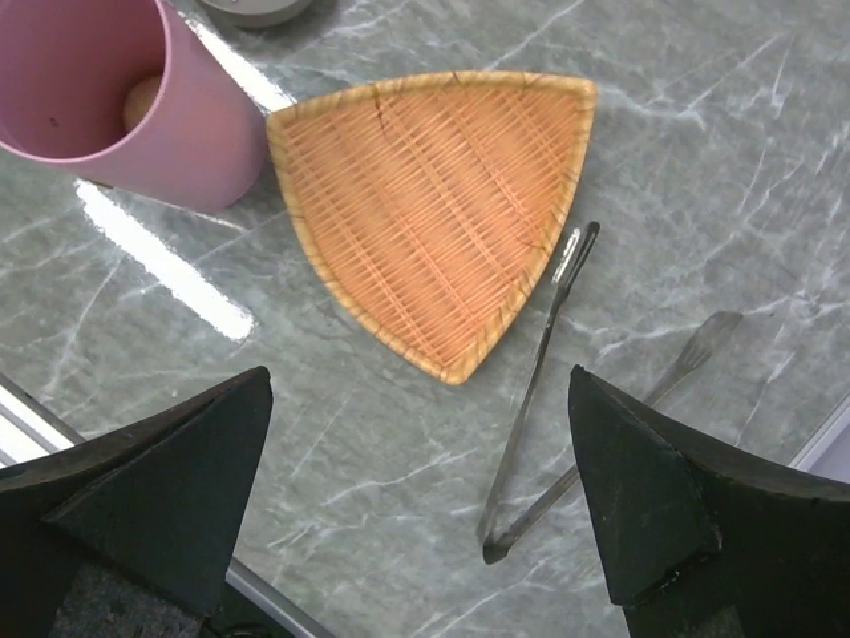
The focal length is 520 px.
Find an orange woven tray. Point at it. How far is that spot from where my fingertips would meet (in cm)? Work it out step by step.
Where the fingertips would meet: at (416, 381), depth ≈ 14.9 cm
Orange woven tray: at (429, 185), depth ≈ 39.9 cm
Forward = object depth - fingertip depth = 39.9 - 14.9 = 25.0 cm
Right of the fingertips ≈ 0.1 cm
Down from the fingertips ≈ -11.8 cm
Distance = √(forward² + right² + down²) = √(25.0² + 0.1² + (-11.8)²) = 27.6 cm
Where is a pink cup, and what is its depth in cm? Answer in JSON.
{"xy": [75, 56], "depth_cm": 31.0}
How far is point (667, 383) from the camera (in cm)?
42.3
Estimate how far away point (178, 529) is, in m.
0.098
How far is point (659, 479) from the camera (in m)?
0.088
